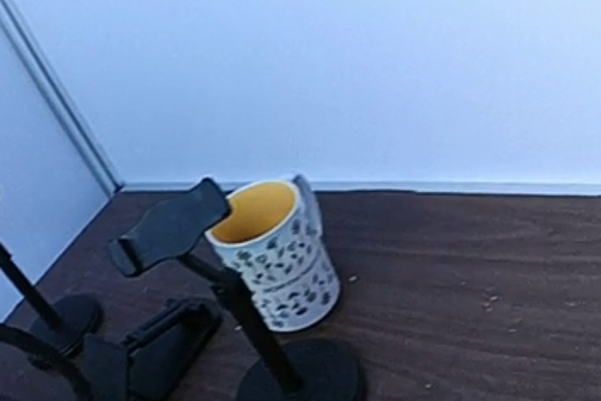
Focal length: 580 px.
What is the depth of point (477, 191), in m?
0.595
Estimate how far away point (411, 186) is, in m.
0.648
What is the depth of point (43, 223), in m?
0.872
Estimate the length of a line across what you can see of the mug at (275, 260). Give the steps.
True span ≈ 13.7 cm
Opposite edges: (250, 186), (298, 328)
Apparent span = √((298 − 250)² + (328 − 186)²) = 150 px
